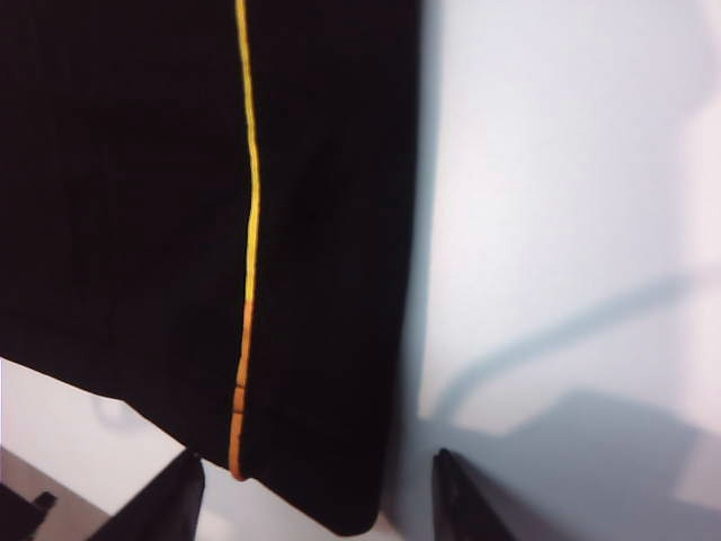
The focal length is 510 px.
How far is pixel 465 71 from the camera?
9.3 centimetres

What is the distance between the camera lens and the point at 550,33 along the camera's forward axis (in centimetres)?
8.5

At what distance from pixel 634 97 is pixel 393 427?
0.268 feet

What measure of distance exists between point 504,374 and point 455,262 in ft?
0.08

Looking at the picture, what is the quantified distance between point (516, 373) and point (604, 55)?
58 millimetres

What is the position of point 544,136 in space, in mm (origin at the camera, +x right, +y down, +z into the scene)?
(30, -23, 88)

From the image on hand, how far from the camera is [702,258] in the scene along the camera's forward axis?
0.08 meters

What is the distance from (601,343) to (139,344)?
0.13 meters

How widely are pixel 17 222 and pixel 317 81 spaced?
0.14 meters

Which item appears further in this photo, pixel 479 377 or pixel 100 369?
pixel 100 369

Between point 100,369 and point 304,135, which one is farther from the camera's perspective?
point 100,369

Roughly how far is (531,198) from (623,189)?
15mm

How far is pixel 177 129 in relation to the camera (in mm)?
132

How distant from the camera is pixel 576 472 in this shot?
3.85 inches

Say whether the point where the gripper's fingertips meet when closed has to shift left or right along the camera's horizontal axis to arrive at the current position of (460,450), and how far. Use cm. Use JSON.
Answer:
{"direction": "right", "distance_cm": 2.9}

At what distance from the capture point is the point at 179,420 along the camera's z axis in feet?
0.49

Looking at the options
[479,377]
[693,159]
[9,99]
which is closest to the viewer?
[693,159]

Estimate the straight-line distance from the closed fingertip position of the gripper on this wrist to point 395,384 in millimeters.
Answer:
27

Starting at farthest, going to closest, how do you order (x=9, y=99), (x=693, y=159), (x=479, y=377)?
(x=9, y=99) > (x=479, y=377) > (x=693, y=159)

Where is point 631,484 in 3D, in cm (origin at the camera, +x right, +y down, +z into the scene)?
(4.8, 3.9, 9.3)

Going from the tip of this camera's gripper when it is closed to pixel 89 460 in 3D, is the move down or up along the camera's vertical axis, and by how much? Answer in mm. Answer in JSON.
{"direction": "down", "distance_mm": 35}

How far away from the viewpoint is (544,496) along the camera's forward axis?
102 mm

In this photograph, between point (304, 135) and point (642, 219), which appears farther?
point (304, 135)

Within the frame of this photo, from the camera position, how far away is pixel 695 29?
0.07 m

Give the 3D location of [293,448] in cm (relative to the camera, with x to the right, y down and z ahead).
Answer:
(-1.8, 4.3, 12.5)

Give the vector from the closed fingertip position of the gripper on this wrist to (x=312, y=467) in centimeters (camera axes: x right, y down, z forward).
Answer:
(-0.4, 1.0, 2.7)

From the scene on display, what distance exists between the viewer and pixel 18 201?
0.587 ft
